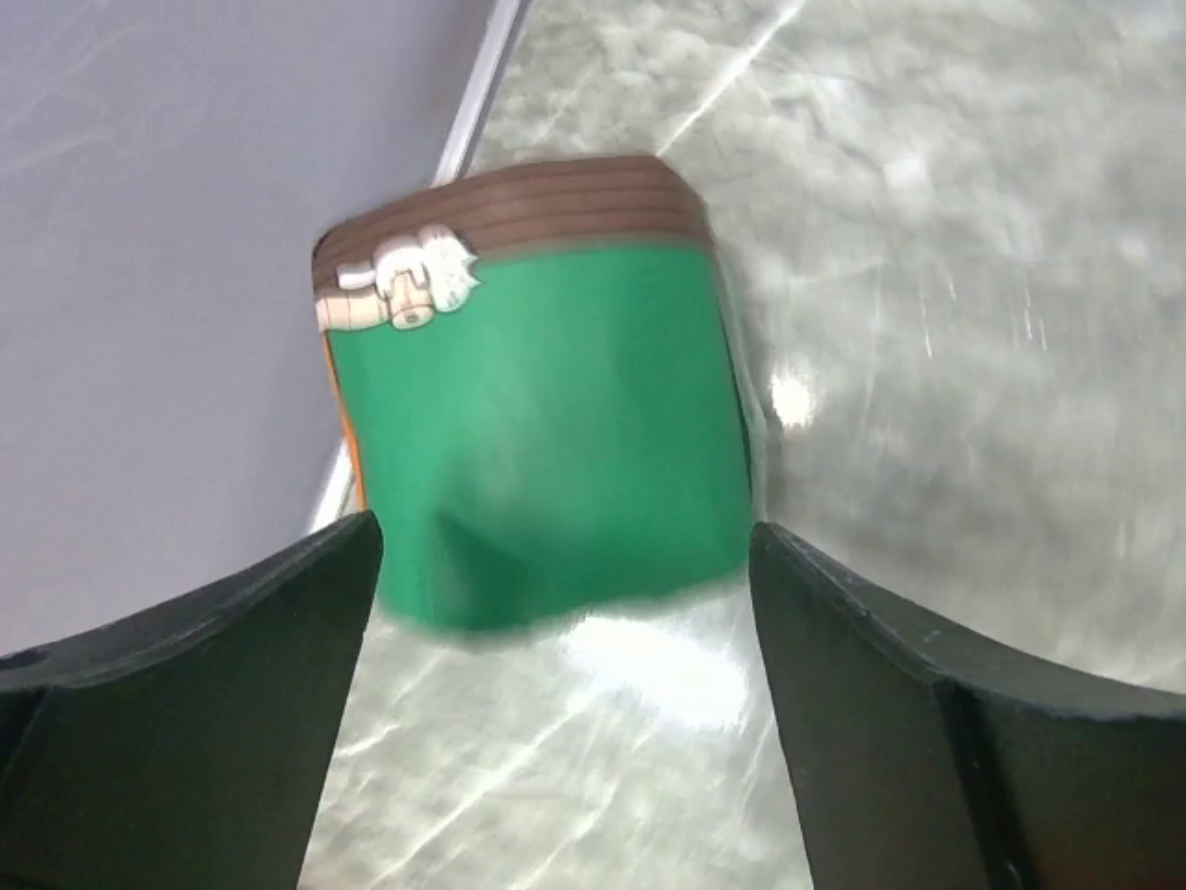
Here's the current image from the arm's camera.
So how far away from us is the shelved green package @ <521, 316> in this picture?
(a) 0.113 m (b) 0.169 m (c) 0.075 m
Answer: (b)
What does the shelved green package @ <521, 316> measure across?
(a) 0.102 m (b) 0.323 m (c) 0.181 m (d) 0.057 m
Answer: (a)
